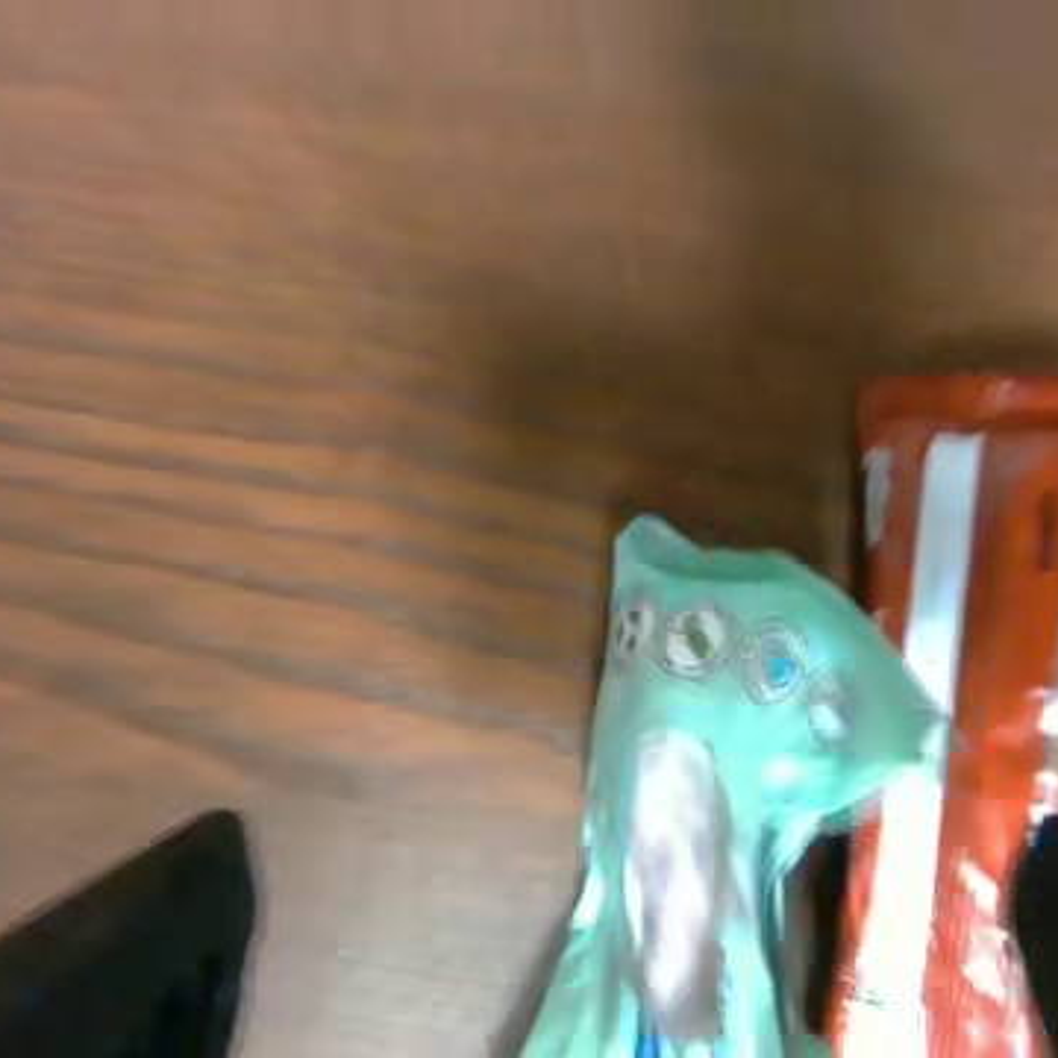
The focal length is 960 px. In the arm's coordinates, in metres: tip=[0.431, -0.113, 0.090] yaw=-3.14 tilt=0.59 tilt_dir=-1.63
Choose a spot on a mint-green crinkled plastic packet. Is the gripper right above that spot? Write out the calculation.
Mint-green crinkled plastic packet: pixel (759, 718)
Spot straight below the gripper: (605, 792)
Offset right in the image ≈ 0.023 m
Offset up in the image ≈ 0.013 m
Image right, in the arm's axes = (cos(yaw), sin(yaw)) = (cos(-3.14), sin(-3.14)) = (-1.000, -0.002)
Image up, in the arm's axes = (-sin(yaw), cos(yaw)) = (0.002, -1.000)
Move = offset right × image right + offset up × image up = 0.023 × (-1.000, -0.002) + 0.013 × (0.002, -1.000) = (-0.023, -0.013) m
New position = tip + move = (0.431, -0.113) + (-0.023, -0.013) = (0.408, -0.126) m
Distance to move = √((-0.023)² + (-0.013)²) = 0.026 m
Lined up (within 0.02 m)? 0.026 ≥ 0.02, so no
